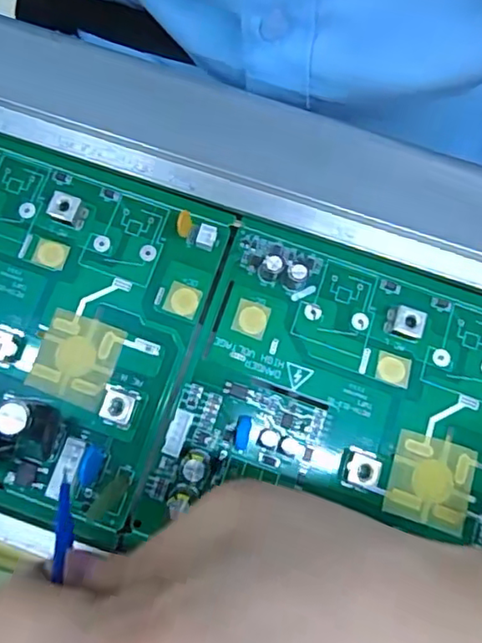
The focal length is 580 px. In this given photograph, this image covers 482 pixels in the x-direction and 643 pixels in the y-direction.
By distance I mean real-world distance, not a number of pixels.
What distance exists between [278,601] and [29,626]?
0.05 meters

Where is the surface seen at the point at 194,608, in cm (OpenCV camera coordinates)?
(-0.8, 4.8, 10.6)

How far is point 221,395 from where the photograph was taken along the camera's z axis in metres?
0.21

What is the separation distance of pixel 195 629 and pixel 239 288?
131 millimetres

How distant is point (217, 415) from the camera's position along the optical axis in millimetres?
210

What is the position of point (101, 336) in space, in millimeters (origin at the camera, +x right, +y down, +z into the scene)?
(-51, 4, 212)

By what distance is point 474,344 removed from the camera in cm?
21.9

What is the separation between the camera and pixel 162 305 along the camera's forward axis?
0.704 feet

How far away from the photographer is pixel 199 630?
103mm

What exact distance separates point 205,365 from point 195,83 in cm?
14.2

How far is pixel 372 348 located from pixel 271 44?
0.13 metres

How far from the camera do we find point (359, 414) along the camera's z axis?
0.698ft

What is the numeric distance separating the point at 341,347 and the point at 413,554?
105 mm

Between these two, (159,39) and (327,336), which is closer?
(327,336)

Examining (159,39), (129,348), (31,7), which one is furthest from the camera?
(31,7)

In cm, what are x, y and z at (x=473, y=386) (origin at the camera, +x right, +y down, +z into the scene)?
(8.4, 2.2, 21.8)

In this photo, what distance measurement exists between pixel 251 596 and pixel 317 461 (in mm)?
103

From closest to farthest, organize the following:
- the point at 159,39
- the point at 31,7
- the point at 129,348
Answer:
the point at 129,348, the point at 159,39, the point at 31,7

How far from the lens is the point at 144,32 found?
402 millimetres

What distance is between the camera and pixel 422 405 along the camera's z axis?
8.49 inches

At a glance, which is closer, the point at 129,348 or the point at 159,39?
the point at 129,348

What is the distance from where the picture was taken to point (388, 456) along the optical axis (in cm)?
21.1

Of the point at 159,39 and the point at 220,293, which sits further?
the point at 159,39
